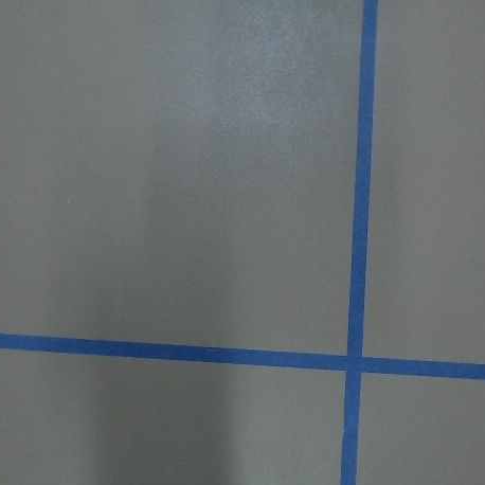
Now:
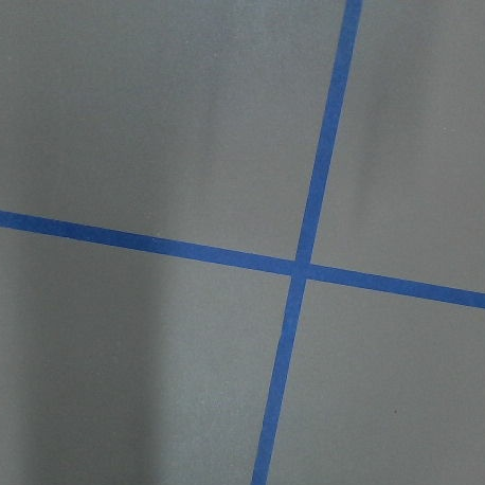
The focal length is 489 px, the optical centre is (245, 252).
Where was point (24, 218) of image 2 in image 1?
[88, 342]
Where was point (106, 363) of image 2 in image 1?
[173, 479]
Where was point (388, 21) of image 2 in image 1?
[400, 128]
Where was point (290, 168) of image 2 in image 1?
[330, 268]
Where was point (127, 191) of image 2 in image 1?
[181, 306]
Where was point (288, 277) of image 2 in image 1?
[343, 372]
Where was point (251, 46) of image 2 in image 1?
[280, 164]
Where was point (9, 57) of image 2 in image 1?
[69, 201]
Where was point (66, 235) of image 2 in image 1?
[127, 354]
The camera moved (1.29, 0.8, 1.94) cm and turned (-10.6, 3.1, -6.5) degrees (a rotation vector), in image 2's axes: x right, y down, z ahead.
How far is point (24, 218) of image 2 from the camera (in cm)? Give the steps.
Match in image 1: (88, 342)
Lens distortion: small
Without the rotation = (88, 342) rotated by (10.6, -3.1, 6.5) degrees = (56, 232)
Parallax in x = 56 − 24 = 32 px
Pixels from centre = 56 − 245 = -189 px
Depth = (focal length × move right − pixels from centre × move ahead) ÷ parallax = (489 × 1.29 − (-189) × 1.94) ÷ 32 = (630.81 − (-366.66)) ÷ 32 = 997.47 ÷ 32 = 31.2 cm
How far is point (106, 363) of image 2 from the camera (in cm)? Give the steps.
Match in image 1: (173, 479)
Lens distortion: small
Without the rotation = (173, 479) rotated by (10.6, -3.1, 6.5) degrees = (132, 368)
Parallax in x = 132 − 106 = 26 px
Pixels from centre = 132 − 245 = -113 px
Depth = (focal length × move right − pixels from centre × move ahead) ÷ parallax = (489 × 1.29 − (-113) × 1.94) ÷ 26 = (630.81 − (-219.22)) ÷ 26 = 850.03 ÷ 26 = 32.7 cm
